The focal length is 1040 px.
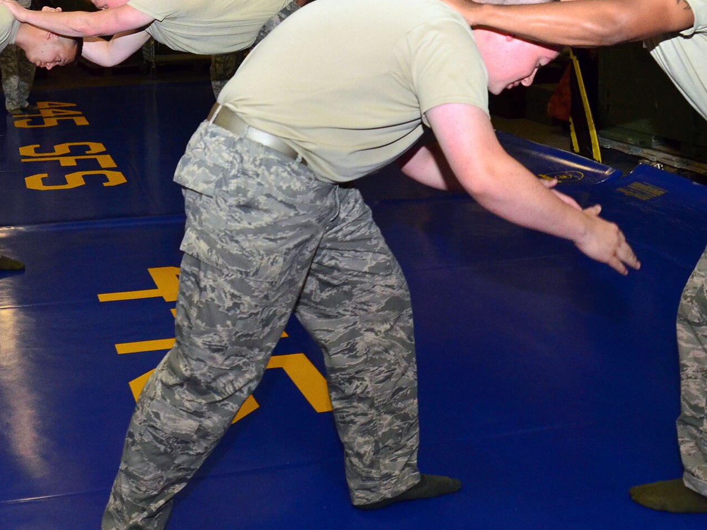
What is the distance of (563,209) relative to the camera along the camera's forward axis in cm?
214

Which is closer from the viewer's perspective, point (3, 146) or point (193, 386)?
point (193, 386)

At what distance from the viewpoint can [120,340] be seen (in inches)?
167

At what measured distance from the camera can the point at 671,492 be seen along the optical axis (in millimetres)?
2911

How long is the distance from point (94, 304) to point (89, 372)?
2.74 ft

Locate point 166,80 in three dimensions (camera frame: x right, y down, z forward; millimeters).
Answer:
(-2390, -2355, 13184)

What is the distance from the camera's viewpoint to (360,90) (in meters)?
2.23

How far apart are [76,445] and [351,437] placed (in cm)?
101

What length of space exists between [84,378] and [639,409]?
6.51ft

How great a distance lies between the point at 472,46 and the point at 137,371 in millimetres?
2266

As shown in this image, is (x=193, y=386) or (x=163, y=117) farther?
(x=163, y=117)

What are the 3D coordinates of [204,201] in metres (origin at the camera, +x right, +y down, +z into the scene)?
(-0.34, -0.15, 2.37)

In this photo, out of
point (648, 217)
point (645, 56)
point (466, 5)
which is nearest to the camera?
point (466, 5)

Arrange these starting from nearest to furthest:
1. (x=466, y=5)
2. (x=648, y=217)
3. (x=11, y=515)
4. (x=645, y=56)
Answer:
1. (x=466, y=5)
2. (x=11, y=515)
3. (x=648, y=217)
4. (x=645, y=56)

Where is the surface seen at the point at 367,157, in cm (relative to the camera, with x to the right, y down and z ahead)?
(3, -25, 237)

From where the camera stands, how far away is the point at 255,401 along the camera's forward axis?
3.65 meters

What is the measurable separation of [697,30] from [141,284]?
3116 mm

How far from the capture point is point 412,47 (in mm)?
2118

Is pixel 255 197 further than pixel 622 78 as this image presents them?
No

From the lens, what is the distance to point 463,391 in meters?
3.69

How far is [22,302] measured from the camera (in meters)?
4.72

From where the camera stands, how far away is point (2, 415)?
11.6 feet

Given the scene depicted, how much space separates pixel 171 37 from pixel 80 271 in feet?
4.19
